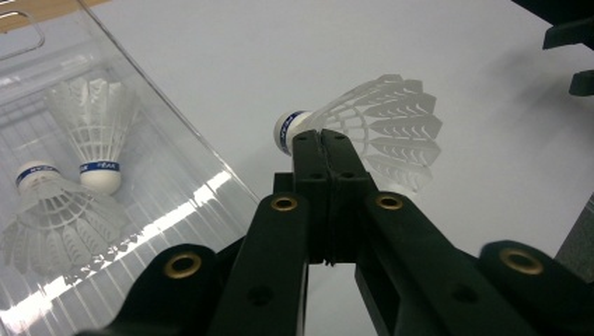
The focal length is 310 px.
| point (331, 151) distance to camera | 10 cm |
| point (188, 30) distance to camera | 34 cm |
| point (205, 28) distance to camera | 35 cm |
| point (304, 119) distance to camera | 15 cm |
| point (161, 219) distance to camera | 23 cm |
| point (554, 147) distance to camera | 34 cm |
